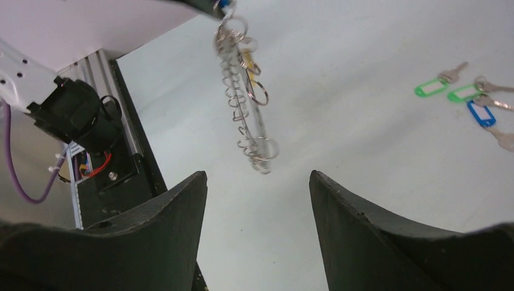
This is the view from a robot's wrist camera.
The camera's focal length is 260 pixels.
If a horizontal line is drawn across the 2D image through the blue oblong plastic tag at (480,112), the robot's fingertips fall below it.
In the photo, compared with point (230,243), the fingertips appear higher.
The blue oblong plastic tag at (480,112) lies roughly 39.3 centimetres from the fingertips.
